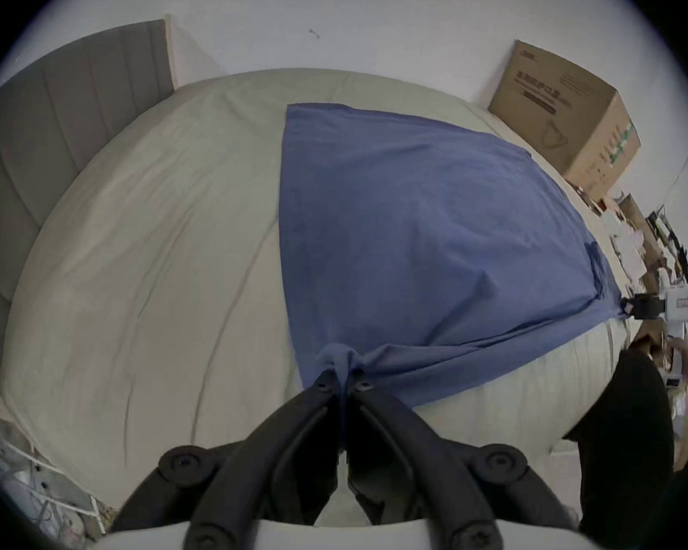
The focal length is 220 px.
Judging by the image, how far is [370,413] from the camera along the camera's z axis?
7.0 centimetres

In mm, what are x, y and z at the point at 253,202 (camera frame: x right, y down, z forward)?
(-82, -66, 187)

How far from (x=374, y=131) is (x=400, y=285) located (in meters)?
0.26

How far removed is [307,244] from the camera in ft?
0.56

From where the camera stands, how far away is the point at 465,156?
0.30m

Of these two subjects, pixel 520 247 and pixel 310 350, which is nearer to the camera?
pixel 310 350

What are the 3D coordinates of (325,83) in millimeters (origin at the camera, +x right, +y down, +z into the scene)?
(-49, -534, 478)

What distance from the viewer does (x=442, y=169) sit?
263mm

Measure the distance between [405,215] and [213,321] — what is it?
184 mm

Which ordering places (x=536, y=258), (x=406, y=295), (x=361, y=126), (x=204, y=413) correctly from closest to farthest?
(x=204, y=413) < (x=406, y=295) < (x=536, y=258) < (x=361, y=126)

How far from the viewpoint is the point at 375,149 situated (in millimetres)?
255

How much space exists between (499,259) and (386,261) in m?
0.13

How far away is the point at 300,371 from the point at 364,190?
17.4 centimetres

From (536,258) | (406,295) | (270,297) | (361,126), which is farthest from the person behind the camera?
(361,126)

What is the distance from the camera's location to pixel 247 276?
149 millimetres

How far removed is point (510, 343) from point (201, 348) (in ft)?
0.79

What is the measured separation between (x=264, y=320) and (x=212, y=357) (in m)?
0.04

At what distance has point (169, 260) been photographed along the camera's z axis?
14.5 centimetres

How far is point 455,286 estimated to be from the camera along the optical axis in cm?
17.2

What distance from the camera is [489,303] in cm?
17.0

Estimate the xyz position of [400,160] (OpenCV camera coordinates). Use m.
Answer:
(0.071, -0.143, 0.253)

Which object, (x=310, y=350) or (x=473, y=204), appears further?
(x=473, y=204)

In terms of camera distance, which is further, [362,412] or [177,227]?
[177,227]
